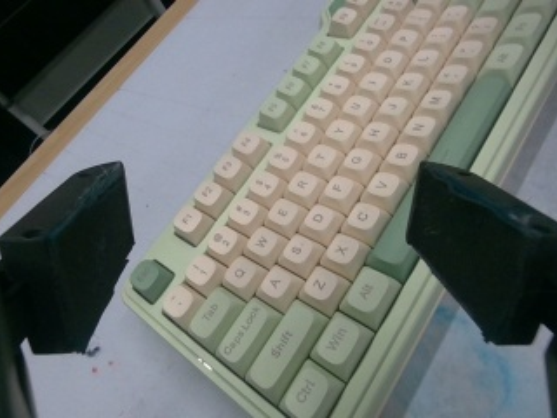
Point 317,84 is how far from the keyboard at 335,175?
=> Roughly 71 mm in a straight line.
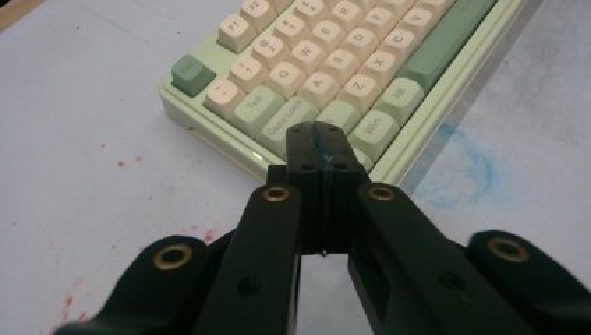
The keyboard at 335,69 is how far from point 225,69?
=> Roughly 64 mm in a straight line.
